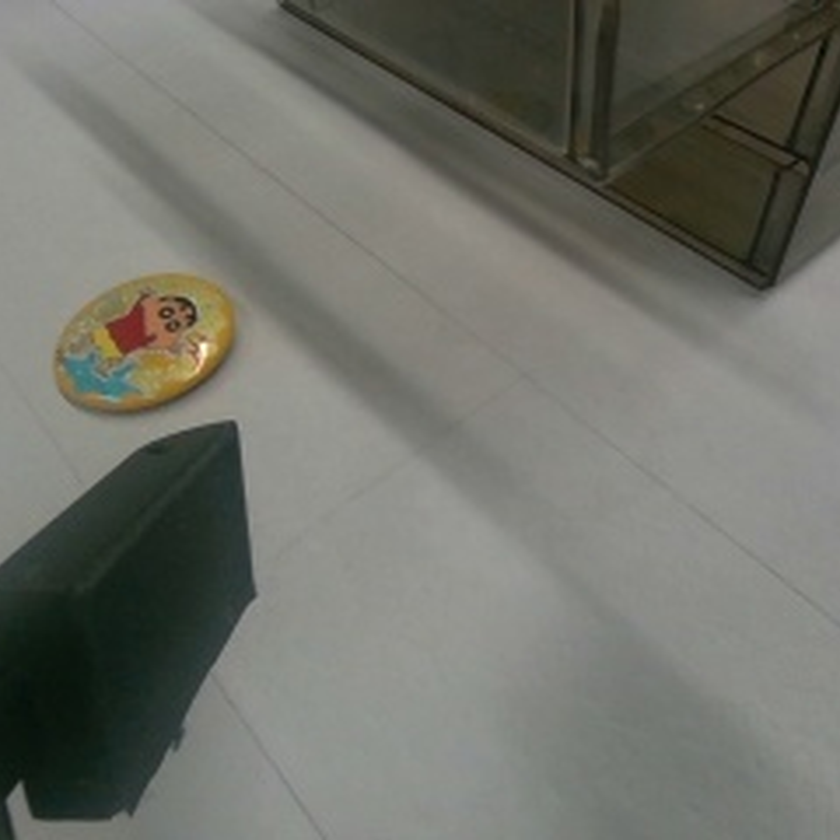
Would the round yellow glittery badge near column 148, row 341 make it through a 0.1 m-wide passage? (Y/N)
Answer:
Y.
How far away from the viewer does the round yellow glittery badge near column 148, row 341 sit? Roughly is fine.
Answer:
0.18 m.
